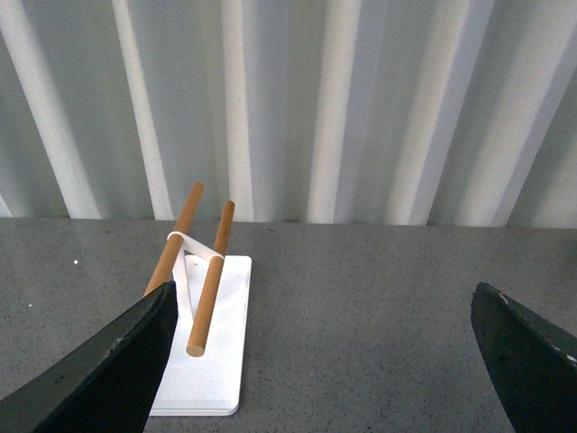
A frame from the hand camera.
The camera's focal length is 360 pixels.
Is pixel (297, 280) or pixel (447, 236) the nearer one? pixel (297, 280)
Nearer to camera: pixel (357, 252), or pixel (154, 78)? pixel (154, 78)
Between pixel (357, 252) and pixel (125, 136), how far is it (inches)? 17.6
